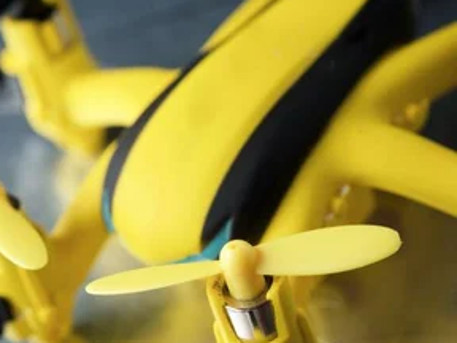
Q: Jaw opening for the yellow propeller located at (268, 262)?
A: 5 mm.
Q: What is the longest measurement of the yellow propeller located at (268, 262)?
A: 29 mm.
